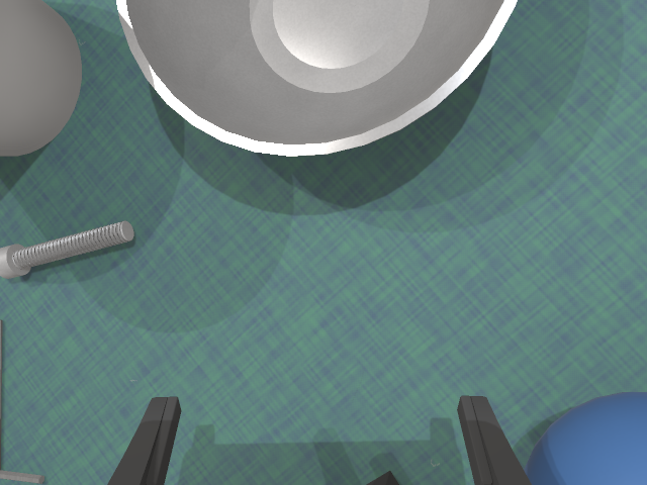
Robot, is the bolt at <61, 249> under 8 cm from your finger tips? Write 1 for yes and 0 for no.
0
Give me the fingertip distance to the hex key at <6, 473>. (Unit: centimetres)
16.0 cm, roughly.
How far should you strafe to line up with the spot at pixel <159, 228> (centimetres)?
6.0 cm to the left, roughly.
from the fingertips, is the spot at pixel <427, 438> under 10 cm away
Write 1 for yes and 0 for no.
1
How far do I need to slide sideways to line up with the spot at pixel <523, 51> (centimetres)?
Best guess: 6.5 cm to the right.
